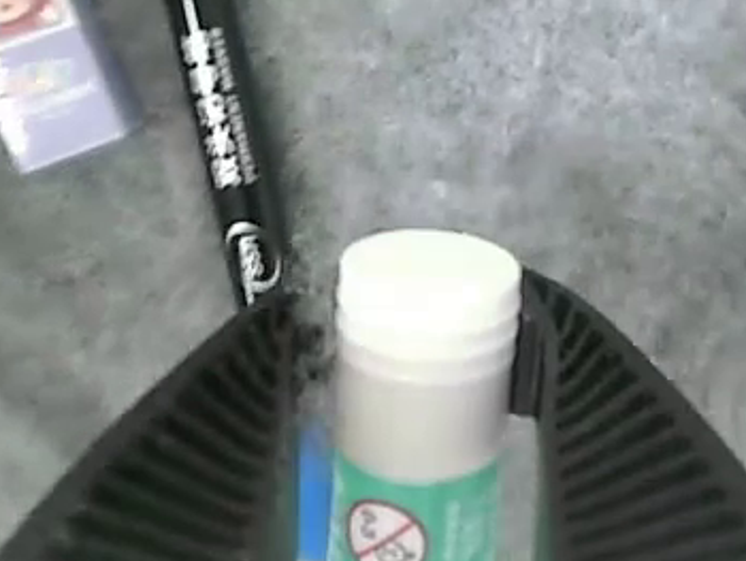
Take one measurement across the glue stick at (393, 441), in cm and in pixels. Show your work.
Real span ≈ 2.0 cm
Endpoints: (335, 439), (499, 445)
Apparent span = √((499 − 335)² + (445 − 439)²) = 164 px
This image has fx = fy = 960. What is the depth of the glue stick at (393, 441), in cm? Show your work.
Distance = focal length × real span / apparent span = 960 × 2.0 / 164 = 11.7 cm
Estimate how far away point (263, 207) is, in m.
0.156
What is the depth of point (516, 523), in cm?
17.9
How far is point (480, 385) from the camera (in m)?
0.114
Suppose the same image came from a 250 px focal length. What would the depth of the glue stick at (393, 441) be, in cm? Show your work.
Distance = focal length × real span / apparent span = 250 × 2.0 / 164 = 3.0 cm
